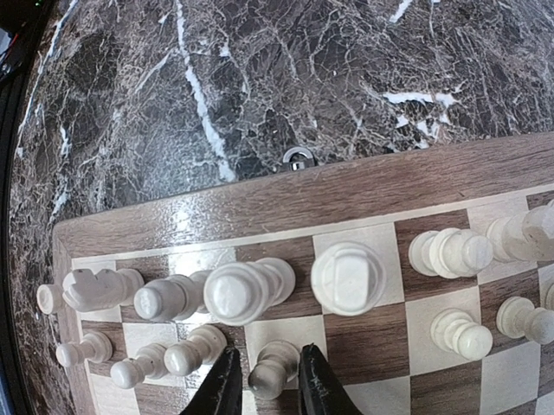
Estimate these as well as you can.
The spot at pixel (479, 282) is how far from the camera? (Unit: centimeters)
=> About 9.0 cm.
how far the spot at pixel (455, 400) from the spot at pixel (225, 121)
(Unit: centimeters)
=> About 17.0 cm.
Between the spot at pixel (223, 110) and the spot at pixel (78, 45), which is further from where the shot was taken?
=> The spot at pixel (78, 45).
Which is closer to the camera if you compare the spot at pixel (225, 121) and the spot at pixel (455, 400)?
=> The spot at pixel (455, 400).
The spot at pixel (44, 265) vs the spot at pixel (48, 43): is the first one nearer the camera? Write 1 for yes and 0 for no.
=> 1
Distance between the spot at pixel (223, 110) and the spot at pixel (44, 265) please
(Unit: centimeters)
=> About 16.9 cm.
For the log: distance between the spot at pixel (48, 43) and the spot at pixel (479, 282)? (Unit: centimeters)
=> About 39.5 cm.
